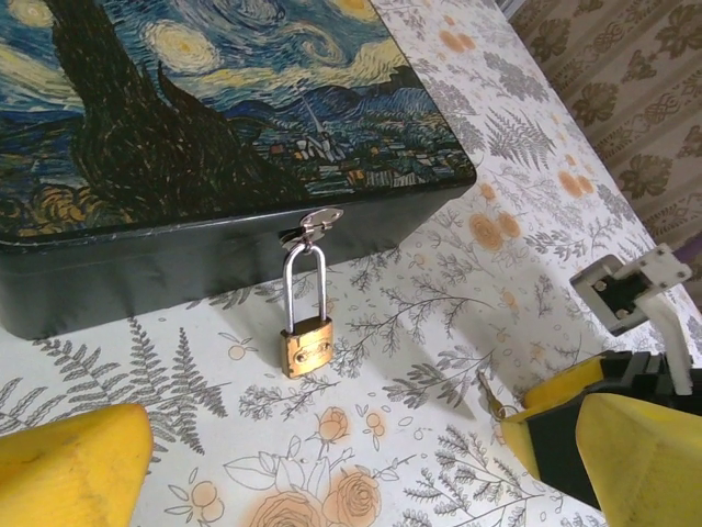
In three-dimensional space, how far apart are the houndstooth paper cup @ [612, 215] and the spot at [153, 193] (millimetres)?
I can't find the houndstooth paper cup in this picture.
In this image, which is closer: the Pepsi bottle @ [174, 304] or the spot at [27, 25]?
I'd need a view that shows the Pepsi bottle, and this one doesn't.
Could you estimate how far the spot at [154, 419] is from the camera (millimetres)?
About 192 millimetres.
